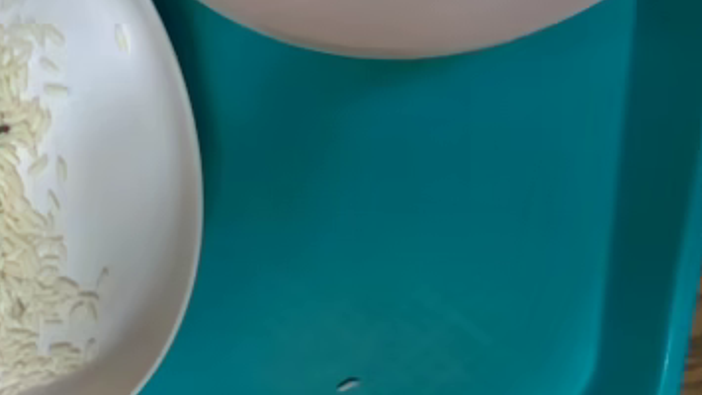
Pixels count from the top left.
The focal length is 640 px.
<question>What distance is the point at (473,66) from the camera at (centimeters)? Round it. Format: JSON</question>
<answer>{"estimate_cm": 16}</answer>
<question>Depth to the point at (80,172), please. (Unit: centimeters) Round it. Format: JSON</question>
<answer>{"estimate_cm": 16}</answer>
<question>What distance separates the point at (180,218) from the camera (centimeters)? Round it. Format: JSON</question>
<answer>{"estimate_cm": 16}</answer>
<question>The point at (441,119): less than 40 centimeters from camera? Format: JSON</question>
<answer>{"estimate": true}</answer>
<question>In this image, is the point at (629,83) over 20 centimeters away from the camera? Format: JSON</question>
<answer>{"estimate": false}</answer>
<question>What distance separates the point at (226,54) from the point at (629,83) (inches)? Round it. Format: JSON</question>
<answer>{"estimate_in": 4}</answer>
